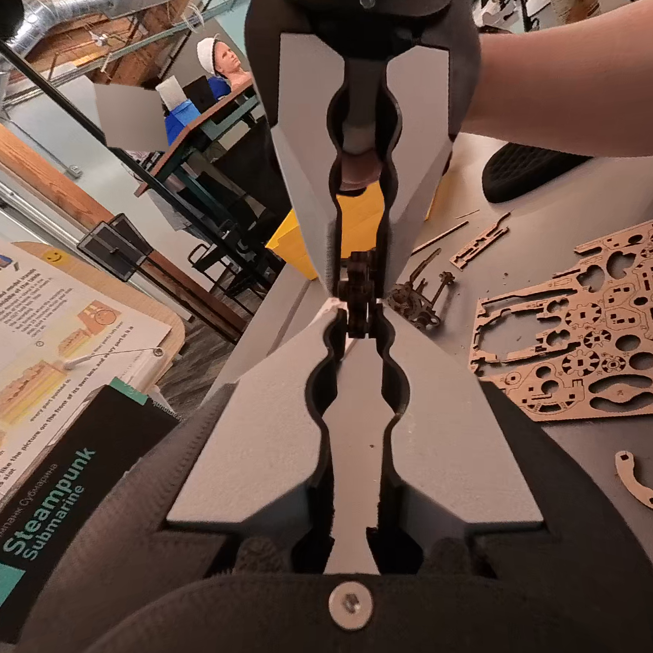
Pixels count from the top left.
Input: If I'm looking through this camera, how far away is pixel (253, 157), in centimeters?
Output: The camera is 123.5 centimeters from pixel (253, 157).
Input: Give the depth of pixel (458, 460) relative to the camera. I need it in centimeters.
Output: Pixel (458, 460) sits about 7.1 centimeters away.
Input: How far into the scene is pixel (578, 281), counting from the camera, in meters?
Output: Somewhere near 0.281 meters.
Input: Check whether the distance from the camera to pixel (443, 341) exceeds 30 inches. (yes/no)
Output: No
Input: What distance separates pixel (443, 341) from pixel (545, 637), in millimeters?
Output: Roughly 314 millimeters.
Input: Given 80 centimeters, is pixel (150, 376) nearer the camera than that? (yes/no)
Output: Yes
